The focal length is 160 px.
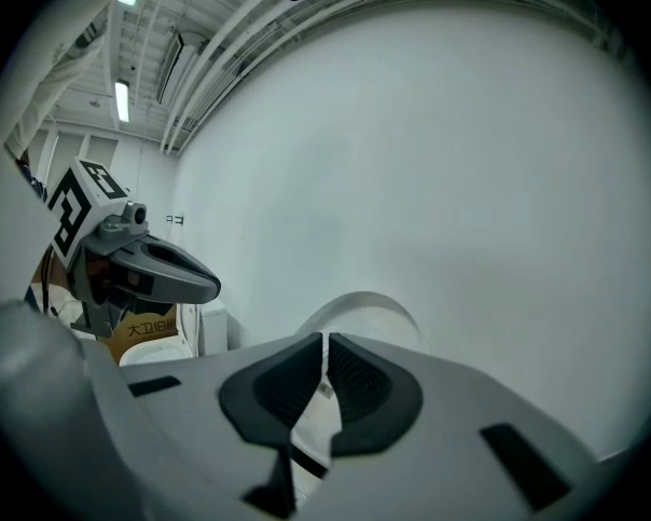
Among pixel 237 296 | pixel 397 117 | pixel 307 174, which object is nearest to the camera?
pixel 397 117

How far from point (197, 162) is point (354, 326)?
241.6cm

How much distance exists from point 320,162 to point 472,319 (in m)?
0.634

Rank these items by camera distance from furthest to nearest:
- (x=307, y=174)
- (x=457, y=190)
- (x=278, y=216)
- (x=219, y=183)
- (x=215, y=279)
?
(x=219, y=183), (x=278, y=216), (x=307, y=174), (x=457, y=190), (x=215, y=279)

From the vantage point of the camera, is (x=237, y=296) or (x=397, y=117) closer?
(x=397, y=117)

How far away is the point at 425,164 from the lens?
0.338 meters

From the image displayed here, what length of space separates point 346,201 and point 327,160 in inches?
7.06

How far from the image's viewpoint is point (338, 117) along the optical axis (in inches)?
18.56

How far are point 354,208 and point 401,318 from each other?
311mm

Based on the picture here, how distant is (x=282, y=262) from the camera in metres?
0.600

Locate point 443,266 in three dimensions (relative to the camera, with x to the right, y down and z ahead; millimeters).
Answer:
(269, 17, 325)

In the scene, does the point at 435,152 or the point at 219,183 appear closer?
the point at 435,152

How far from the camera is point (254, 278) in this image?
705 millimetres

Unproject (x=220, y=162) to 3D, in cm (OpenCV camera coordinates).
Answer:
(-84.0, -77.5, 104.1)

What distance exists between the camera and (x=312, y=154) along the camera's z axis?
532mm

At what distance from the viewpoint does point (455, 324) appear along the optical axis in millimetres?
305

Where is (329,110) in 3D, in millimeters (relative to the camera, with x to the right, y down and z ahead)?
(14, -582, 494)

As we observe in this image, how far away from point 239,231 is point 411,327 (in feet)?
2.757

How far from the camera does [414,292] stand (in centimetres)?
35.8

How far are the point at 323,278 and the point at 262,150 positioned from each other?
73.3cm

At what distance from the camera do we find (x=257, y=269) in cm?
69.5

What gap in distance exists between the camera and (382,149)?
39.7cm

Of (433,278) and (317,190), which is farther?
(317,190)
